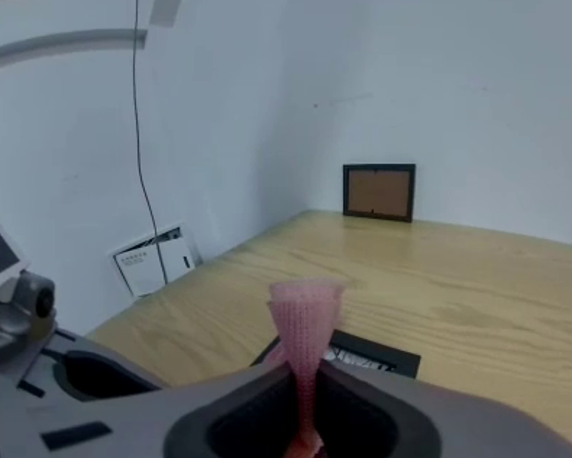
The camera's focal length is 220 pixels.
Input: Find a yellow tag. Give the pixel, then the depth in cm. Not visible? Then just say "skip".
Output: skip
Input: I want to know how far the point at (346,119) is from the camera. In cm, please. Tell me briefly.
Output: Around 42.2 centimeters.
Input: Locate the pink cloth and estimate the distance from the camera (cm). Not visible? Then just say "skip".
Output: (304,313), 9.6 centimeters
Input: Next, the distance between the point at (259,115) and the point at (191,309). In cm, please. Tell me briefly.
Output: They're about 51.5 centimeters apart.
